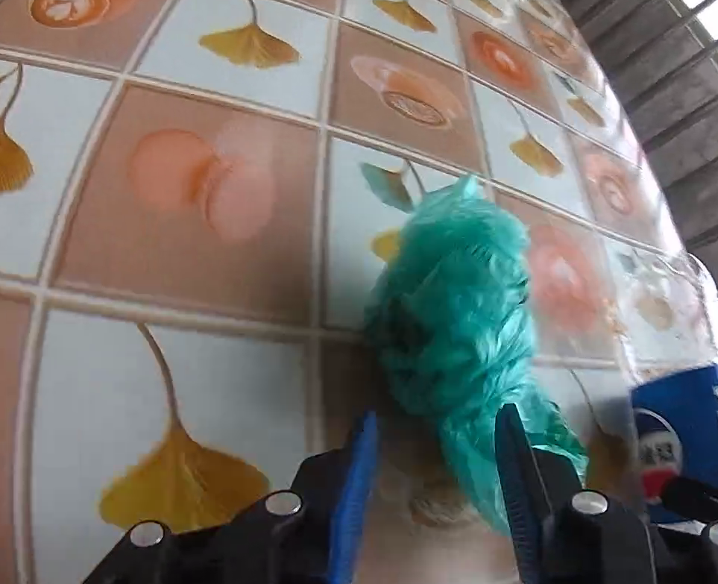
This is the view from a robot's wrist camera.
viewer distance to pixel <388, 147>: 8.6 inches
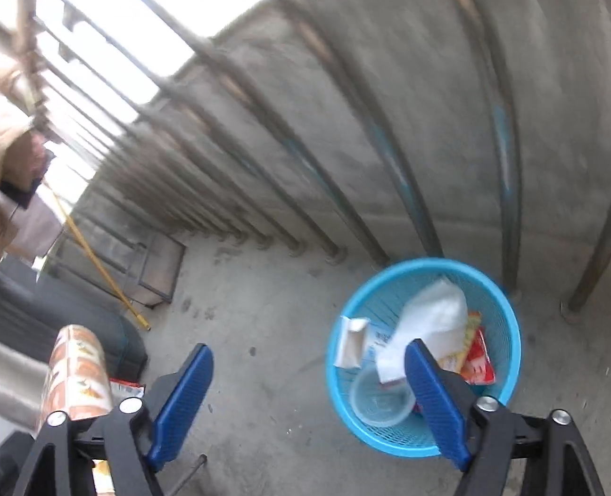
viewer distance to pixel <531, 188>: 15.2 inches
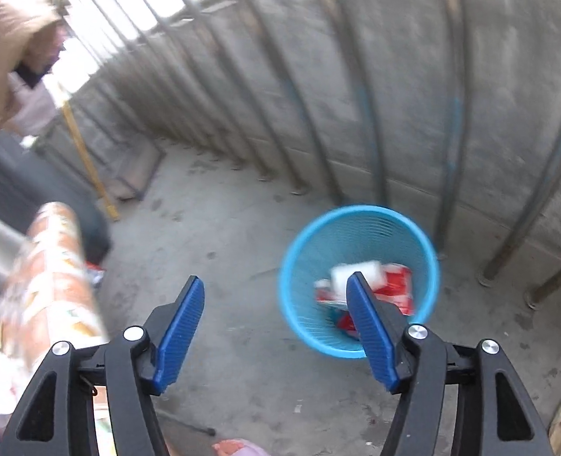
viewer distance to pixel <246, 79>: 27.8 inches
